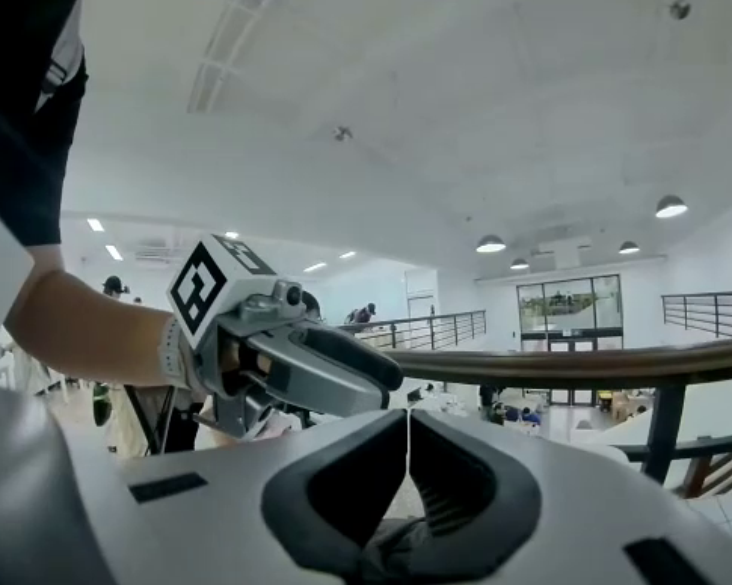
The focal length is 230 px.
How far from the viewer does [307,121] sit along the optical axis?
2.575m

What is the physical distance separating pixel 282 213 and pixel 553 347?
7.961 m

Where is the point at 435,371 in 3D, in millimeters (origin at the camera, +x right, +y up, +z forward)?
(186, -219, 581)

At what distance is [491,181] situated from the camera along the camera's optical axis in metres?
3.635

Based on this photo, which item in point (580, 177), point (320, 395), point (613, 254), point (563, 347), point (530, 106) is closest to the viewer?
point (320, 395)

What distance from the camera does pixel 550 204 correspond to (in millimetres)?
3911

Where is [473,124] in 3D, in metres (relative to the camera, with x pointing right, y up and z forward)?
(1.366, 2.353, 2.504)

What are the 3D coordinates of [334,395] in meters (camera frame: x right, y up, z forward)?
(-0.022, -0.068, 0.143)

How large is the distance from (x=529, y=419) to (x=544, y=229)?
5205 millimetres

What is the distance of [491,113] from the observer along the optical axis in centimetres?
227.0

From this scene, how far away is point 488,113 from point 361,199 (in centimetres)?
234.9

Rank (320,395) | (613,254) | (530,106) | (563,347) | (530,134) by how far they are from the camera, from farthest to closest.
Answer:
(563,347) > (613,254) > (530,134) > (530,106) > (320,395)

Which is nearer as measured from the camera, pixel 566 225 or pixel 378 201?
pixel 378 201

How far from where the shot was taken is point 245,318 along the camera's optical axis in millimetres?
172

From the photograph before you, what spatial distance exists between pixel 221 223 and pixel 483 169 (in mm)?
4121

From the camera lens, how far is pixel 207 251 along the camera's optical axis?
0.524ft

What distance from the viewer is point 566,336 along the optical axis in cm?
528.6

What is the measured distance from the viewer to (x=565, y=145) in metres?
2.372

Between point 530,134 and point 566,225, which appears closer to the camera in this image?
point 530,134

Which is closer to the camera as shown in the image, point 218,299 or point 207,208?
point 218,299

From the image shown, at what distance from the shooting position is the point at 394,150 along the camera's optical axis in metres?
3.169

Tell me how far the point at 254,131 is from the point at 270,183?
708mm

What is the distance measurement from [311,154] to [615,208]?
6.668 meters
